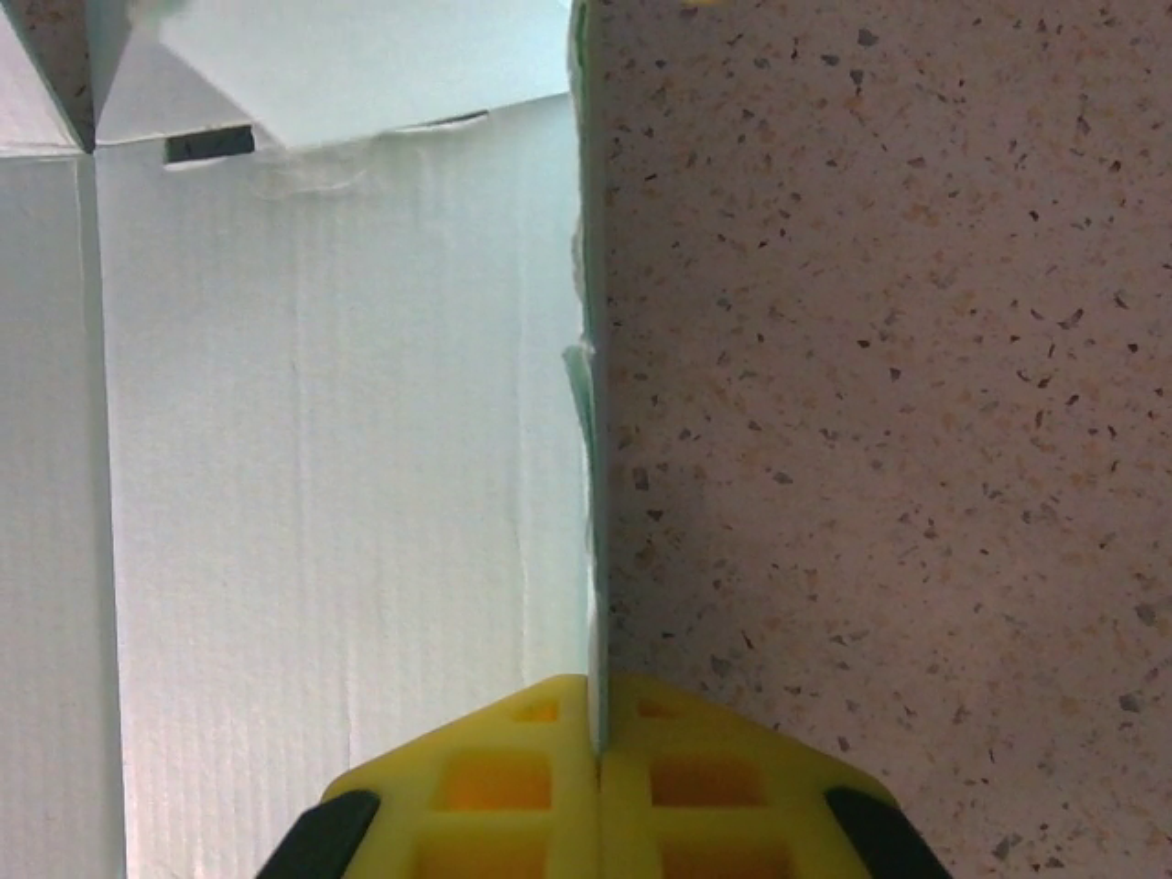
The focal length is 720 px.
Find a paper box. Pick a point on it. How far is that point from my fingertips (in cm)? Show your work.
Where the fingertips would meet: at (599, 713), depth ≈ 9.3 cm
Paper box: at (348, 356), depth ≈ 13.8 cm
Ahead = object depth - fingertip depth = 13.8 - 9.3 = 4.5 cm
Right of the fingertips ≈ -4.7 cm
Down from the fingertips ≈ -5.2 cm
Distance = sqrt(ahead^2 + right^2 + down^2) = sqrt(4.5^2 + (-4.7)^2 + (-5.2)^2) = 8.3 cm
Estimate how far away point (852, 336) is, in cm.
14.6
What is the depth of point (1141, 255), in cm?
14.4
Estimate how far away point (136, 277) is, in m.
0.14
